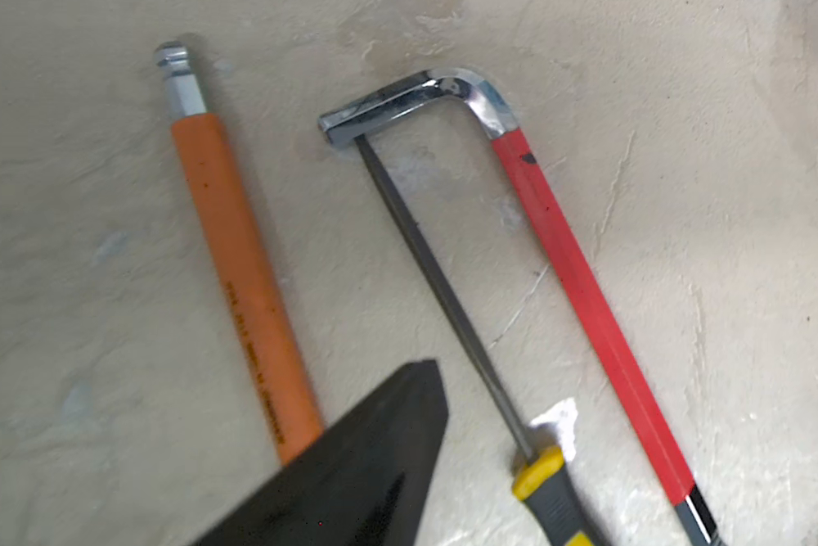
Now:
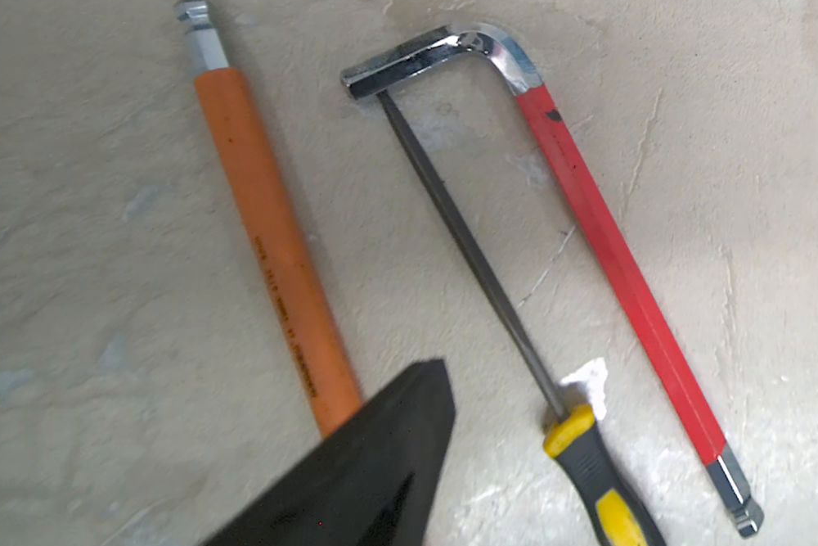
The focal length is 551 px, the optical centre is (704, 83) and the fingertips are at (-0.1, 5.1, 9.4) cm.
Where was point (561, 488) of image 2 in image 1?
[529, 532]
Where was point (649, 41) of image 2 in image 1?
[622, 84]
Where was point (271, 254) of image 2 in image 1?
[242, 299]
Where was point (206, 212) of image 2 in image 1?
[177, 256]
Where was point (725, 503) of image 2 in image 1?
[692, 543]
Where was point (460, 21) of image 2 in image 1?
[438, 66]
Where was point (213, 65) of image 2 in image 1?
[191, 110]
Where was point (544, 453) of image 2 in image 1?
[512, 496]
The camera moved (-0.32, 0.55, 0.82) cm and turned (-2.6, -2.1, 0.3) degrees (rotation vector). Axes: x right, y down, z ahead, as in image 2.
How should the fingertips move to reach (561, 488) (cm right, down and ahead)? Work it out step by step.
Match in image 1: (529, 532)
Lens distortion: small
Corrected for the turn = (529, 532) rotated by (2.6, 2.1, -0.3) degrees = (559, 488)
Shift in x = 559 - 561 = -2 px, too small to triangulate
Depth by eye ~ 17.1 cm
Right of the camera ~ -4.4 cm
Down from the camera ~ 11.8 cm
From the fingertips = (right, down, depth) - fingertips = (-4.4, 11.8, 17.1) - (-0.1, 5.1, 9.4) = (-4.3, 6.7, 7.7) cm
Would closing now pinch that exact spot? no
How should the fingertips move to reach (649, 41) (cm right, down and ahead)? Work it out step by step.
Match in image 1: (622, 84)
Lens distortion: small, but non-square pixels can throw off triangulation
Depth by eye ~ 20.2 cm
Right of the camera = (x - centre x) * depth / focal length = (649 - 704) * 20.2 / 551 = -2.0 cm
Down from the camera = (y - centre y) * depth / focal length = (41 - 83) * 20.2 / 551 = -1.5 cm
From the fingertips = (right, down, depth) - fingertips = (-2.0, -1.5, 20.2) - (-0.1, 5.1, 9.4) = (-1.9, -6.6, 10.8) cm
Would closing now pinch that exact spot? no
